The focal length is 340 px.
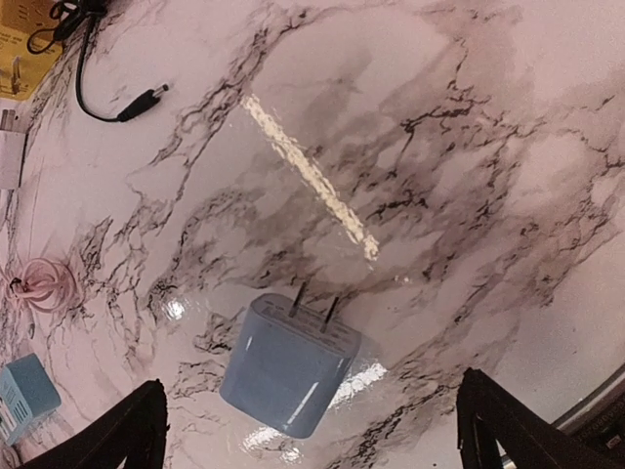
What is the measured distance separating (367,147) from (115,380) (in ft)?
0.635

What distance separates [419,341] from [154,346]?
0.130 metres

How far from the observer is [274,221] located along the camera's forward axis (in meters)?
0.134

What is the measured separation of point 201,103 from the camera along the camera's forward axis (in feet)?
0.456

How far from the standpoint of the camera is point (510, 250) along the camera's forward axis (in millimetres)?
110

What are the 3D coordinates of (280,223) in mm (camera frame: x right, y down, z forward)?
(-10, -4, 133)

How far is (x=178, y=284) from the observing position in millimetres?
150

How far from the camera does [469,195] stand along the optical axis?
113 mm

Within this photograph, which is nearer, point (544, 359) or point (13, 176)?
point (544, 359)

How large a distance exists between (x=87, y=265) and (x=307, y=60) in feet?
0.533

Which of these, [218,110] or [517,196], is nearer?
[517,196]

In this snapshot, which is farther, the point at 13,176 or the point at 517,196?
the point at 13,176

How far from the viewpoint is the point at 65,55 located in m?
0.166

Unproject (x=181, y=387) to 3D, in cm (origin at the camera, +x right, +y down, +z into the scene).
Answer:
(-6.5, 8.1, 15.7)

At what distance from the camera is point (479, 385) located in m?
0.079

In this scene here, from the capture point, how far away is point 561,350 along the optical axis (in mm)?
105

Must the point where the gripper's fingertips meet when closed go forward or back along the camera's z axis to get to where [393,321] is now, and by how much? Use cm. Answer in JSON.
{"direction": "forward", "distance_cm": 3.1}

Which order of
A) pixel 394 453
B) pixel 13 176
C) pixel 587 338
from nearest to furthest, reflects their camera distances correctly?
pixel 587 338, pixel 394 453, pixel 13 176

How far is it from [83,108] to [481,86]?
0.202m

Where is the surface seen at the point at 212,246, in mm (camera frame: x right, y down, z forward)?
(-40, 6, 143)

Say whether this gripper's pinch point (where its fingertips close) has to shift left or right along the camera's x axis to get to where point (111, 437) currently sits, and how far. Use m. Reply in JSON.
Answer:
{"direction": "left", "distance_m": 0.049}

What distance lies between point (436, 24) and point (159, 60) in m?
0.130

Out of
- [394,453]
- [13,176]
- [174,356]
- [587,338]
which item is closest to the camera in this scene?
[587,338]

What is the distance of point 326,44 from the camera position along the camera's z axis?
0.400 ft

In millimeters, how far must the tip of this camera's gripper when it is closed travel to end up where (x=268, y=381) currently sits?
22

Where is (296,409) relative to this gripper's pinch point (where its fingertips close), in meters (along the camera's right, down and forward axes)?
(-0.004, 0.012, 0.016)
